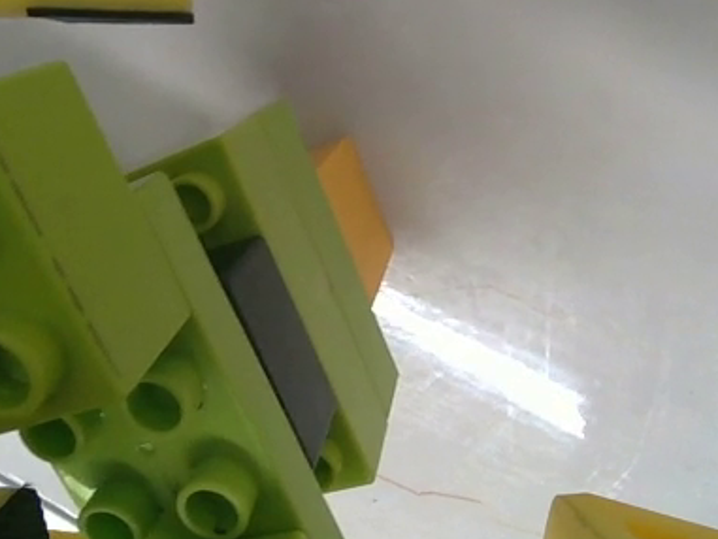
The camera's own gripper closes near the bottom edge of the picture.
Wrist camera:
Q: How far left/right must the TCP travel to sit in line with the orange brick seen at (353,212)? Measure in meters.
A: 0.014 m right.
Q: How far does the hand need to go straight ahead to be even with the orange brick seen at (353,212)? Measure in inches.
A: 3.5 in.
